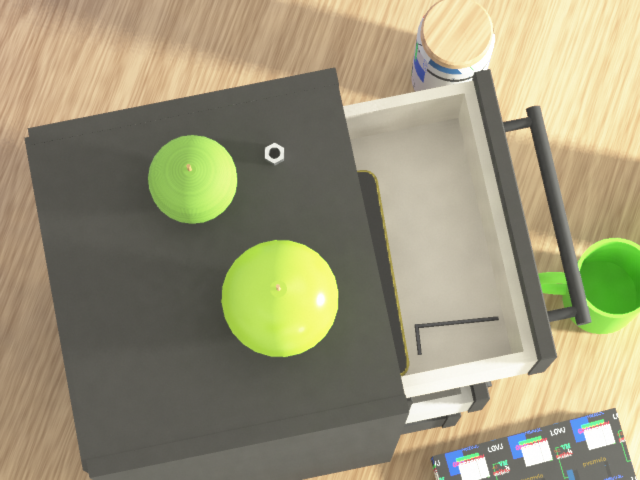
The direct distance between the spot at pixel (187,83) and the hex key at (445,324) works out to 0.47 m.
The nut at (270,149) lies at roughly 1.24 m from the camera.
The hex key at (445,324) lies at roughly 1.31 m from the camera.
